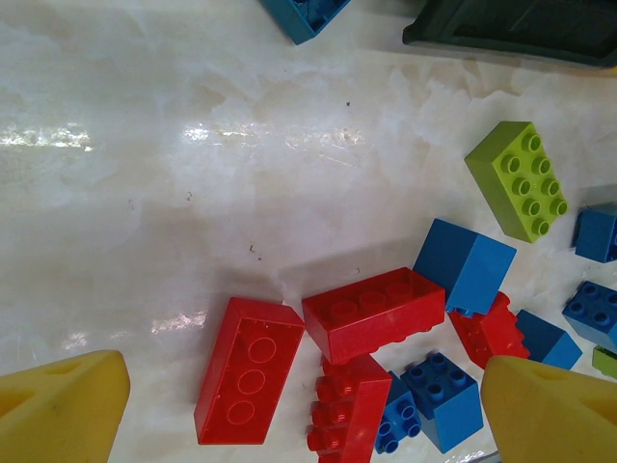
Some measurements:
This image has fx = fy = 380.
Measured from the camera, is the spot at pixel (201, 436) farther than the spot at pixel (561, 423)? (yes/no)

yes

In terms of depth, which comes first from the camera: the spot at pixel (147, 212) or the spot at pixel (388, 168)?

spot at pixel (147, 212)

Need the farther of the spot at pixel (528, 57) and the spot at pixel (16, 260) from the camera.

spot at pixel (528, 57)

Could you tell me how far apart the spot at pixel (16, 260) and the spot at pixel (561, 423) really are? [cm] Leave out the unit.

17.2

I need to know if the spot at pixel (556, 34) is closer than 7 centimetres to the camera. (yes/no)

no

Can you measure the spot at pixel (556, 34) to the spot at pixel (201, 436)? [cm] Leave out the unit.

23.1

